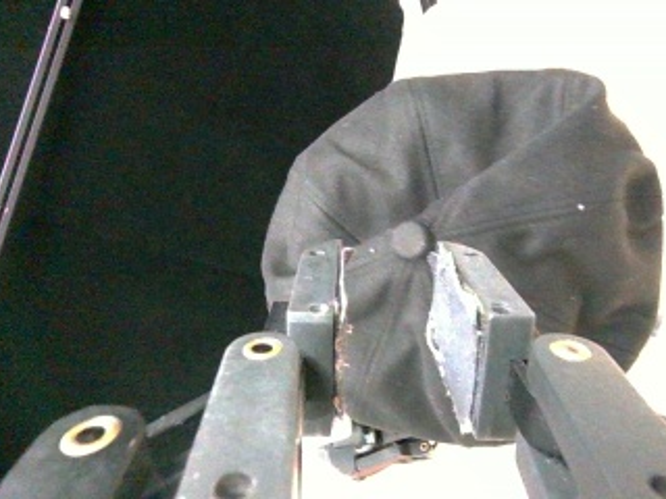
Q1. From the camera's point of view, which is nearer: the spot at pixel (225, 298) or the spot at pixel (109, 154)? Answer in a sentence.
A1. That would be the spot at pixel (109, 154).

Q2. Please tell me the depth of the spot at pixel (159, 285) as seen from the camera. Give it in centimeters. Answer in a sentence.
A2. Its depth is about 125 centimeters.

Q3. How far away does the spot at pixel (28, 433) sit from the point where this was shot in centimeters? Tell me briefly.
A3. Approximately 121 centimeters.

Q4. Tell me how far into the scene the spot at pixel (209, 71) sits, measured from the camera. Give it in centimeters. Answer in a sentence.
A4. That's 117 centimeters.

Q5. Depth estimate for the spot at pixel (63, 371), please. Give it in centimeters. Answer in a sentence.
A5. It's roughly 120 centimeters from the lens.

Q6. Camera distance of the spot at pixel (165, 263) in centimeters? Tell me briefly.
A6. Maybe 125 centimeters.

